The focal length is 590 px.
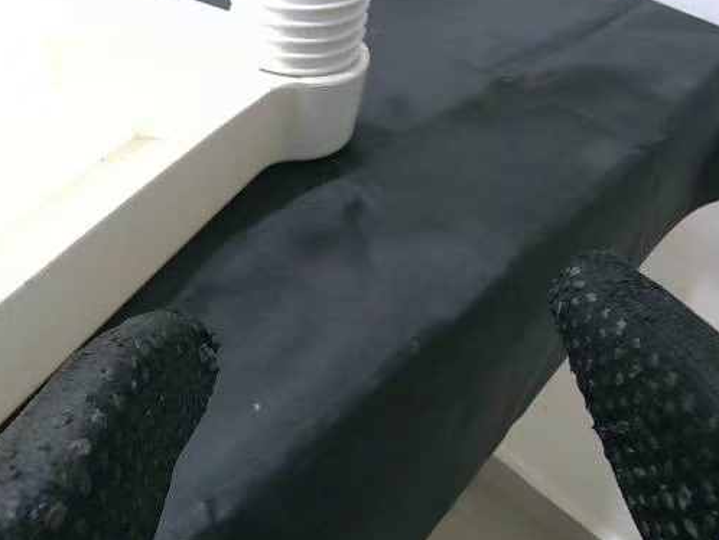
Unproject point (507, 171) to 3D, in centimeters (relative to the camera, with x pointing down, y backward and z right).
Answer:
(-4.7, -28.0, 7.0)

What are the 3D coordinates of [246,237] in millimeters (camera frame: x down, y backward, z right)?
(-13, -225, -44)

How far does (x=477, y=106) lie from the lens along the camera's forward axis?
31.9 centimetres

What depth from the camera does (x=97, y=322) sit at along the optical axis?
0.583ft

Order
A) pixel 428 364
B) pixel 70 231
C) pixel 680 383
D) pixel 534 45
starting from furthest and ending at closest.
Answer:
1. pixel 534 45
2. pixel 428 364
3. pixel 70 231
4. pixel 680 383

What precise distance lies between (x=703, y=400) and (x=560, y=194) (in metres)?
0.22

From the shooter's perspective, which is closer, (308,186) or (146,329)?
(146,329)

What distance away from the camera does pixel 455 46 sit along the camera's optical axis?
1.198 ft

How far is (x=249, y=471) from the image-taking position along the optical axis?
0.532 ft

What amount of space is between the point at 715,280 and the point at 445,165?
415mm

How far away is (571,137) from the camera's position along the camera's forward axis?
30.9cm

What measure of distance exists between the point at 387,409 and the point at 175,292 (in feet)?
0.27

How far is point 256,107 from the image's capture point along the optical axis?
20.9cm

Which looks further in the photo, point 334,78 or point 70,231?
point 334,78

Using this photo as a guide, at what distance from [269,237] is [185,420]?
0.14 m

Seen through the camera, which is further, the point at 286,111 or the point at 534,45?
the point at 534,45

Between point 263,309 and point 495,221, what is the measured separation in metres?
0.11

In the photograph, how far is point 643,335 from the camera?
3.15 inches

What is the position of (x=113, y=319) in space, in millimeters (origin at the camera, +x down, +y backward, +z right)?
(16, -188, -80)

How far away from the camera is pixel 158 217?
18.4 cm

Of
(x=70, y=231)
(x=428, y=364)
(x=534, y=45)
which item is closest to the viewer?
(x=70, y=231)

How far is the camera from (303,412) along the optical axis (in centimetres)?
17.7

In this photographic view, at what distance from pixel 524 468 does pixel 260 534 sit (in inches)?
30.82
